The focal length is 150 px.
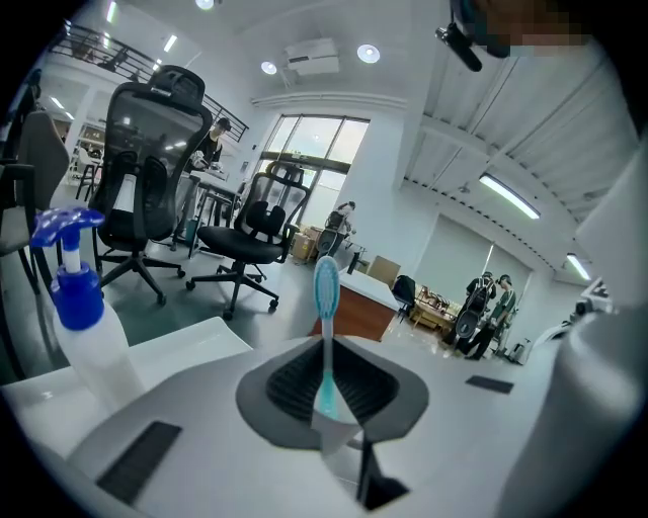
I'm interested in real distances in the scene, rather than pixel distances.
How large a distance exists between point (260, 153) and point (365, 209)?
13.433 feet

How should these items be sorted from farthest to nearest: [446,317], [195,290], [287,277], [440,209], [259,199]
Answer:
[440,209]
[446,317]
[287,277]
[259,199]
[195,290]

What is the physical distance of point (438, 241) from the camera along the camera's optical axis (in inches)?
117.94

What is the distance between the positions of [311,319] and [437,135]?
2527 mm

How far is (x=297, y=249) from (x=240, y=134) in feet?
16.98

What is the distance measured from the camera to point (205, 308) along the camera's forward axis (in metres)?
0.78

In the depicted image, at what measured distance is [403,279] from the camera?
2.98 m

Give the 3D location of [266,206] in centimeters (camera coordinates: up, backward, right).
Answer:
(43.8, -118.2, -47.3)

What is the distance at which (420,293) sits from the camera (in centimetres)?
298.8

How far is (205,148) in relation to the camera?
1280 mm

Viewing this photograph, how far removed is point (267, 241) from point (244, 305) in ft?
1.89

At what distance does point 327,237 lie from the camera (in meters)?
2.67

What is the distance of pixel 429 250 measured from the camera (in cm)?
306.3

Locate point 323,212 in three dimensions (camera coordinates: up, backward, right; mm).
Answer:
(1246, -3950, -18)

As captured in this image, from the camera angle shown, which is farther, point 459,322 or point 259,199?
point 459,322

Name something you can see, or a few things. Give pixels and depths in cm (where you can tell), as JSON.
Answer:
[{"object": "toothbrush", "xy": [325, 305], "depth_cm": 9.2}, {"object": "blue-topped spray bottle", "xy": [79, 313]}]

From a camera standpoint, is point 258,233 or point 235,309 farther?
point 258,233

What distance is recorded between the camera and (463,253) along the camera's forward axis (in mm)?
2837
